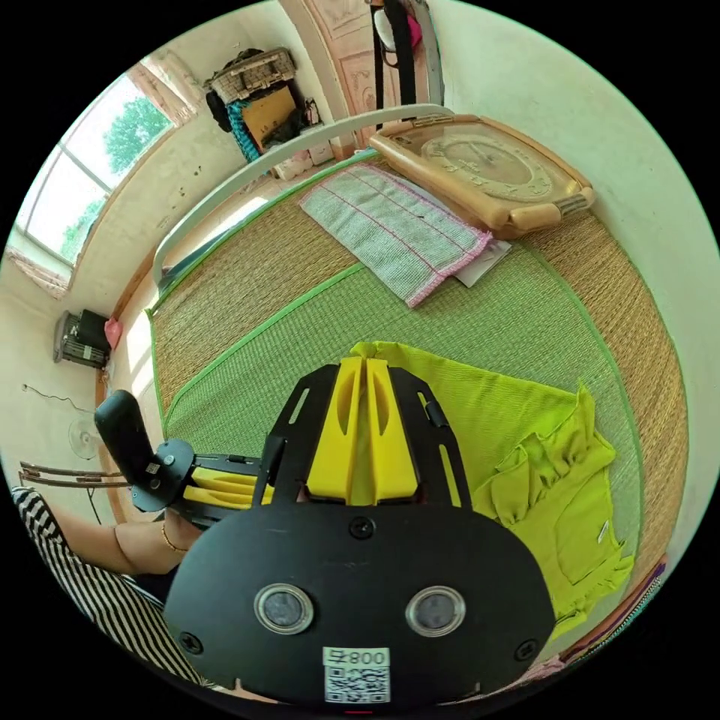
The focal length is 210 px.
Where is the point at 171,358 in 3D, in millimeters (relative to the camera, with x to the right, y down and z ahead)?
(-382, -12, 322)

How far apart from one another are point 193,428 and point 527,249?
0.599 metres

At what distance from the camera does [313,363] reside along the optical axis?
259mm

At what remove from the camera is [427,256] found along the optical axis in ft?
0.777

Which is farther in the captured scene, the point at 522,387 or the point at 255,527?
the point at 522,387

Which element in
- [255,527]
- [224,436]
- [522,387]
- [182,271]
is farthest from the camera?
[182,271]

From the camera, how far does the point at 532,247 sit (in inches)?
8.76

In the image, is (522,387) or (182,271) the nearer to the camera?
(522,387)

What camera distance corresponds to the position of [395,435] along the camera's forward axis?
0.248 feet

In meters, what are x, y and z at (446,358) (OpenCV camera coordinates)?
(0.096, -0.006, 0.221)

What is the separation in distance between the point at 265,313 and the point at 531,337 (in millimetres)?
366

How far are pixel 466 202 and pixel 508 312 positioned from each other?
6.10 inches

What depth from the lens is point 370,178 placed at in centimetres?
29.1

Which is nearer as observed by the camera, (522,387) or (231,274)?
(522,387)

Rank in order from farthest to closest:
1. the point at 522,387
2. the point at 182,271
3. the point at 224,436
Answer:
the point at 182,271 → the point at 224,436 → the point at 522,387

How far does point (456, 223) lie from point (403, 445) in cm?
30.9

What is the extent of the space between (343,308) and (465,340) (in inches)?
6.14

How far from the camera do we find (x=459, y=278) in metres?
0.234

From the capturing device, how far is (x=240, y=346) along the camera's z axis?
28.8 centimetres

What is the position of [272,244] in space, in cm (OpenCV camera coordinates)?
(-15.7, -21.5, 32.1)

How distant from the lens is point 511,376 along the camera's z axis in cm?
20.5

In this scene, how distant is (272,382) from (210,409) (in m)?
0.129

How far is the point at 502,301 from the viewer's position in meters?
0.222
